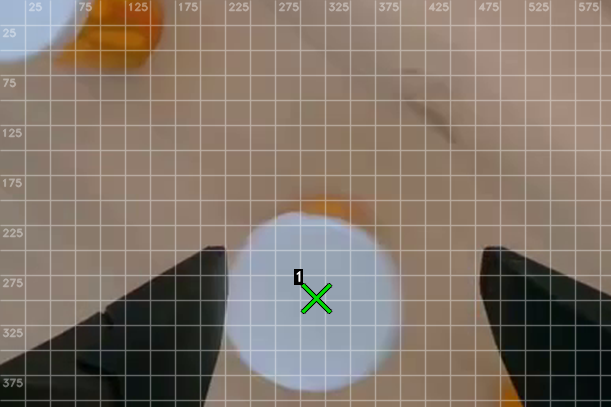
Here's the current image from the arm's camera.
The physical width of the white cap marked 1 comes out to 4.6 centimetres.
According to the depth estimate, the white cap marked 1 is 12.5 centimetres from the camera.
